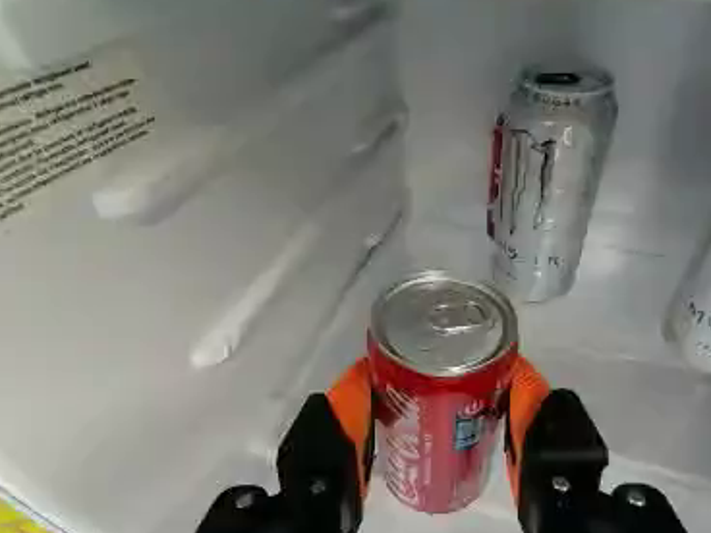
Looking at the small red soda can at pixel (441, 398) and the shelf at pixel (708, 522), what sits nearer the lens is the small red soda can.
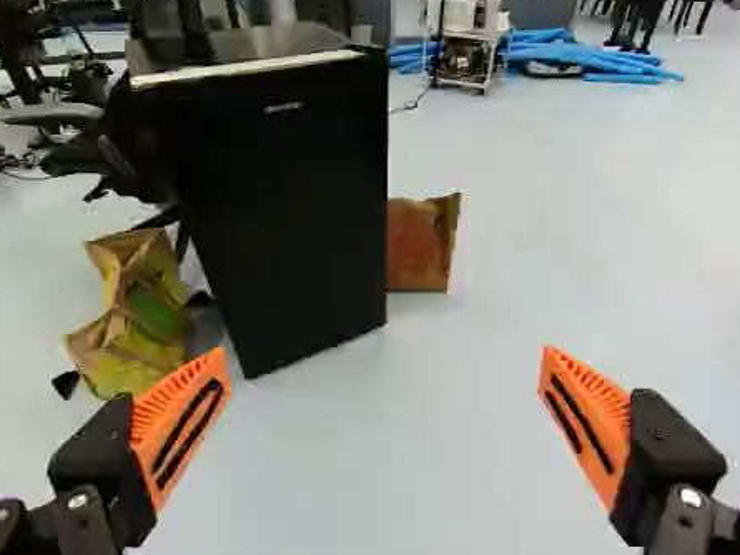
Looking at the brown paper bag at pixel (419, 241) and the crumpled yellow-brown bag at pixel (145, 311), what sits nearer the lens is the crumpled yellow-brown bag.
